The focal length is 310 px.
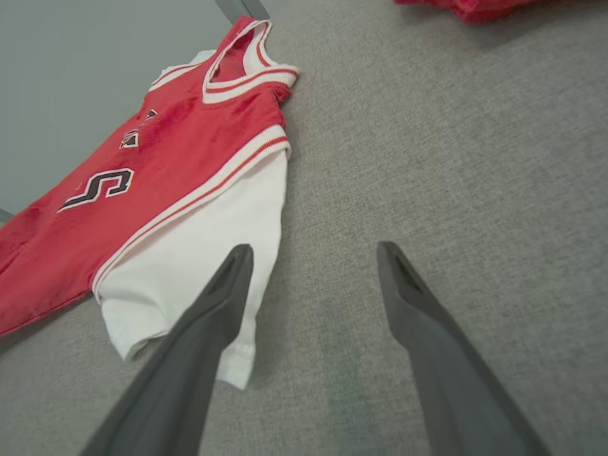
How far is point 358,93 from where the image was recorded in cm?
16.8

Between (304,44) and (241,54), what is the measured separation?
3.36 inches

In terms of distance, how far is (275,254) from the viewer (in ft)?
0.470

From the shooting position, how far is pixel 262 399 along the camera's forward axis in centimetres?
12.6

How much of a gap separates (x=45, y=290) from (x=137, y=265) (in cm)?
10.1

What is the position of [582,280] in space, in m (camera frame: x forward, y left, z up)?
(0.089, -0.082, -0.016)

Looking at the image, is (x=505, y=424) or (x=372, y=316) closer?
(x=505, y=424)

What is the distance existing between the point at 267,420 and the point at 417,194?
108 millimetres

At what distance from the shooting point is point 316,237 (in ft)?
0.462

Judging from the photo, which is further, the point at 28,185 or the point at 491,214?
the point at 28,185

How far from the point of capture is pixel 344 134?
159 mm

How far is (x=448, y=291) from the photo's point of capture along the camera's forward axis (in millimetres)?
106

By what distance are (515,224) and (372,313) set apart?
0.058m

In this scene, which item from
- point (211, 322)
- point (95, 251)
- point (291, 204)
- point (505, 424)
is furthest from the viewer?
point (95, 251)

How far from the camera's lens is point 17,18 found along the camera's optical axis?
1.745 ft

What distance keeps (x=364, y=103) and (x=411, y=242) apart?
8.3 cm

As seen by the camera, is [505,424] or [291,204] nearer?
[505,424]

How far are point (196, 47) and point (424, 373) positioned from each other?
0.711 m

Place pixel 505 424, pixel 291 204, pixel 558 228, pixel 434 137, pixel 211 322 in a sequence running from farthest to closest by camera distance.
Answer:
pixel 291 204 > pixel 434 137 > pixel 558 228 > pixel 211 322 > pixel 505 424

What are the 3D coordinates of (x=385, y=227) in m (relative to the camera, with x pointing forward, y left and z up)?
(0.126, -0.033, 0.000)

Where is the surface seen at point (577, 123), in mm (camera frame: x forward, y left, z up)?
(105, -95, 36)

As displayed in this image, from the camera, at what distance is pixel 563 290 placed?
3.57 inches

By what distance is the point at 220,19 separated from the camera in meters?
0.577
